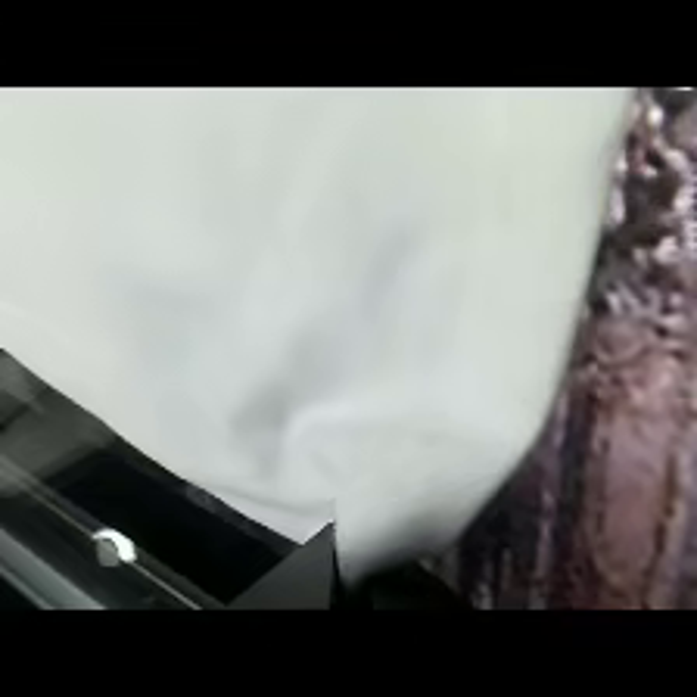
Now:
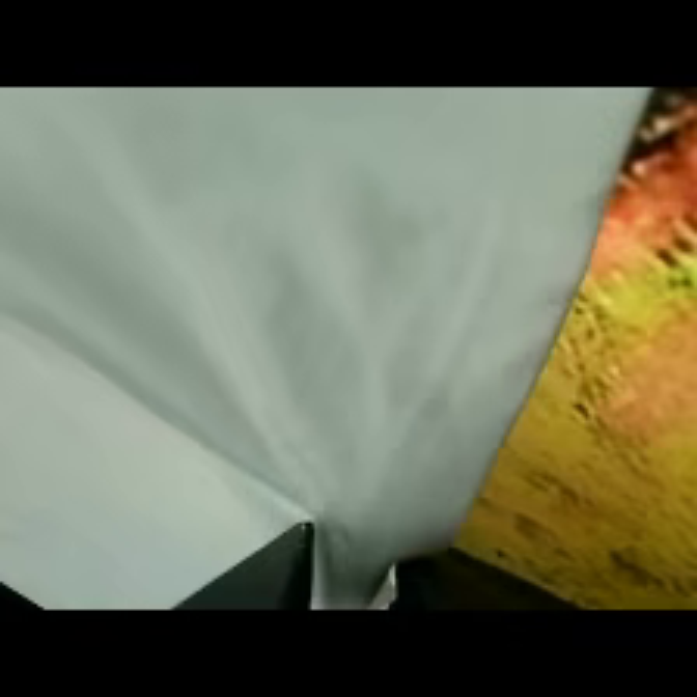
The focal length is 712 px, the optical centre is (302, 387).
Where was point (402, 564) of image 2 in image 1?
on the gripper
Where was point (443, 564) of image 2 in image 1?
on the gripper
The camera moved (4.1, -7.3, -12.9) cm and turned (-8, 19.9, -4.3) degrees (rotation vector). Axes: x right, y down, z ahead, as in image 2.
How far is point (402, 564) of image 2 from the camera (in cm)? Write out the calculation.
Match in image 1: it moves with the camera, so can't triangulate
Depth by eye: about 16.7 cm
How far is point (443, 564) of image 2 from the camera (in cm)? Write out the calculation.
Match in image 1: it moves with the camera, so can't triangulate
Depth by eye: about 16.3 cm
